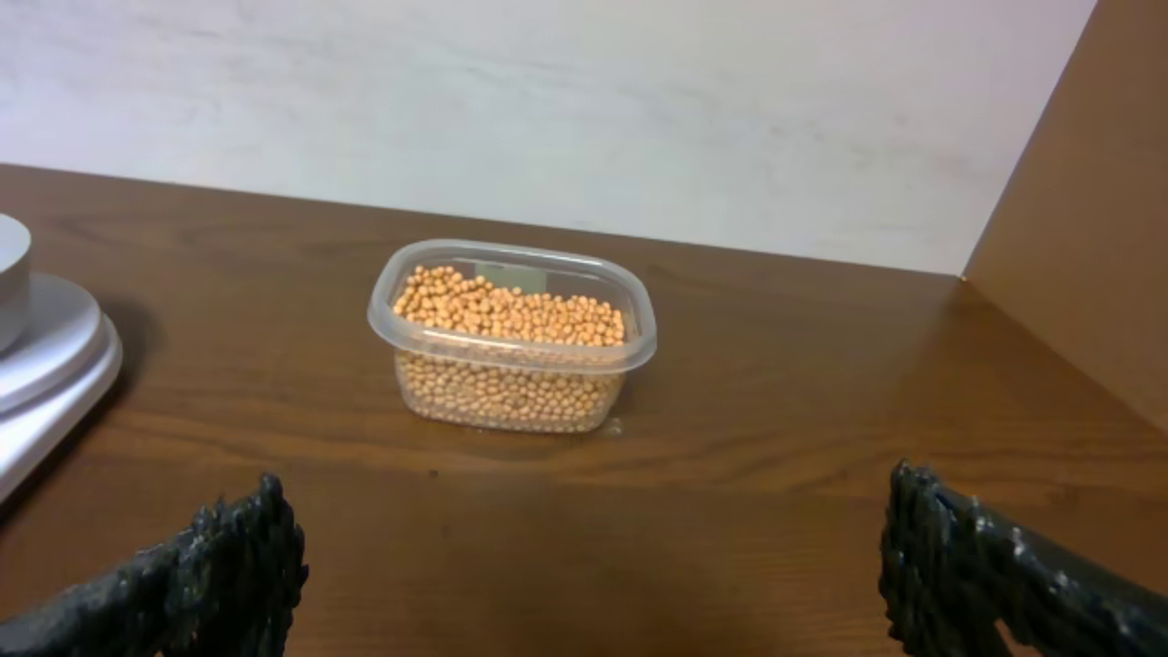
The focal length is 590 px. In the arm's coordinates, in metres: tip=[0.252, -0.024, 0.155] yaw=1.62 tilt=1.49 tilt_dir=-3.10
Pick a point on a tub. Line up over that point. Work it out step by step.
Tub: at (511, 395)
Going straight down, the gripper lands: below the picture
Gap right in the picture ~ -0.021 m
Gap up in the picture ~ 0.198 m
Picture right, in the arm's axes = (cos(yaw), sin(yaw)) = (cos(1.62), sin(1.62)) = (-0.049, 0.999)
Picture up, in the arm's axes = (-sin(yaw), cos(yaw)) = (-0.999, -0.049)
Move = gap right * picture right + gap up * picture up = -0.021 * (-0.049, 0.999) + 0.198 * (-0.999, -0.049) = (-0.197, -0.031) m
Target = tip + move = (0.252, -0.024) + (-0.197, -0.031) = (0.055, -0.055) m
Distance to move = sqrt((-0.197)**2 + (-0.031)**2) = 0.199 m
Already lined up (within 0.02 m)? 0.199 >= 0.02, so no
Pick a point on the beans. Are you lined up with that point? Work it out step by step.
Beans: at (511, 320)
Going straight down, the gripper lands: below the picture
Gap right in the picture ~ -0.028 m
Gap up in the picture ~ 0.247 m
Picture right, in the arm's axes = (cos(yaw), sin(yaw)) = (cos(1.62), sin(1.62)) = (-0.049, 0.999)
Picture up, in the arm's axes = (-sin(yaw), cos(yaw)) = (-0.999, -0.049)
Move = gap right * picture right + gap up * picture up = -0.028 * (-0.049, 0.999) + 0.247 * (-0.999, -0.049) = (-0.245, -0.040) m
Target = tip + move = (0.252, -0.024) + (-0.245, -0.040) = (0.007, -0.064) m
Distance to move = sqrt((-0.245)**2 + (-0.040)**2) = 0.248 m
Lined up (within 0.02 m)? 0.248 >= 0.02, so no
